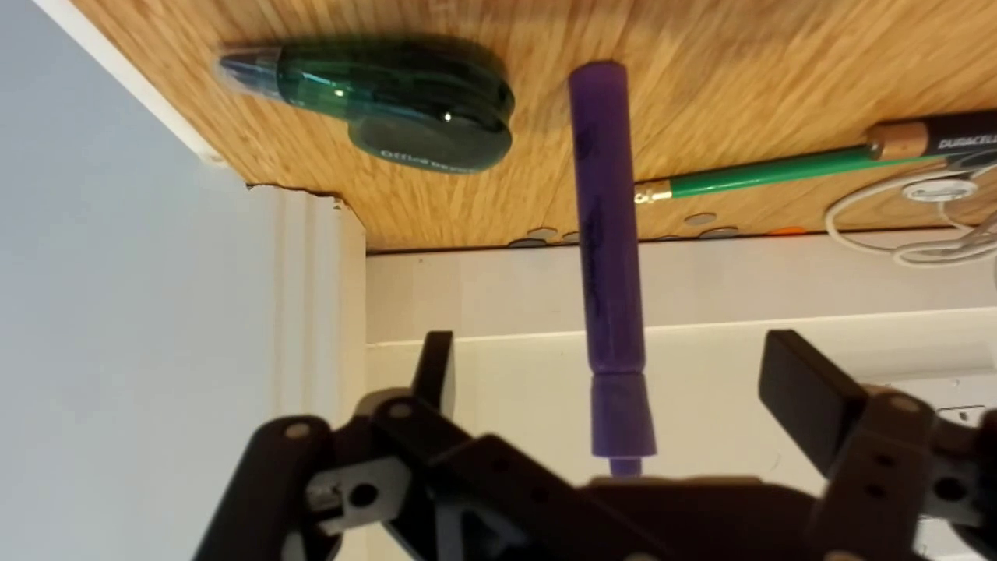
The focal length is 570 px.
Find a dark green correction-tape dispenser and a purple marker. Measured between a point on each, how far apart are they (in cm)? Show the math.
Dark green correction-tape dispenser: pixel (421, 106), depth ≈ 15.7 cm
Purple marker: pixel (610, 217), depth ≈ 16.2 cm
Offset in the image plane ≈ 6.1 cm
Depth offset = 16.2 - 15.7 = 0.5 cm
Distance = sqrt(offset in the image plane^2 + depth offset^2) = sqrt(6.1^2 + 0.5^2) = 6.1 cm
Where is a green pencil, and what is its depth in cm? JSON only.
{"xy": [772, 173], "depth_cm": 24.7}
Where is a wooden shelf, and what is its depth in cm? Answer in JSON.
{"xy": [747, 69], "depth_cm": 18.1}
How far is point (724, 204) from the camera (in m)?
0.304
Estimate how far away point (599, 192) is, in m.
0.165
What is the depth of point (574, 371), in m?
0.351
